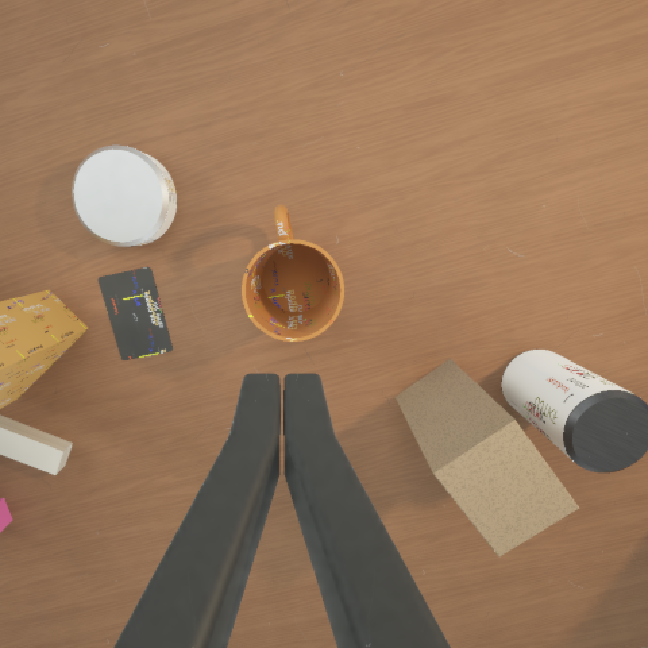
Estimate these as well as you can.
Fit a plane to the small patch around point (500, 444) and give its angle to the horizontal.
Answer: 0°.
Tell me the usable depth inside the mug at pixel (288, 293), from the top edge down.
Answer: 8.5 cm.
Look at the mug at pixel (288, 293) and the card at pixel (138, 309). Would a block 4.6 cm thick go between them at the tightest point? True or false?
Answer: True.
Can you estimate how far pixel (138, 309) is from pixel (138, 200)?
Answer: 10.9 cm.
